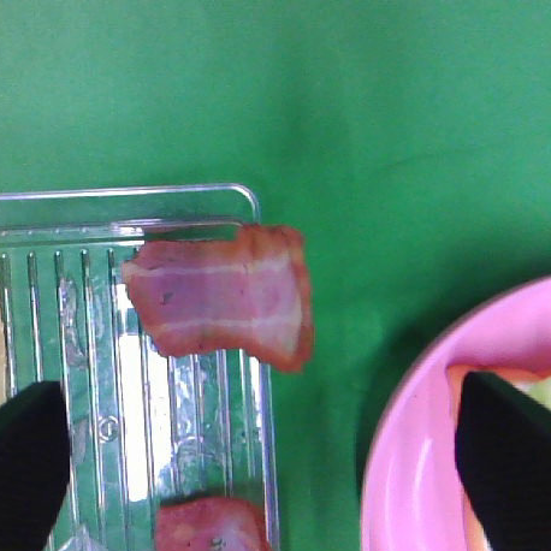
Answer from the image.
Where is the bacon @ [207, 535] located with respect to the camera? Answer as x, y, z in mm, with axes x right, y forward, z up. [-22, 252, -115]
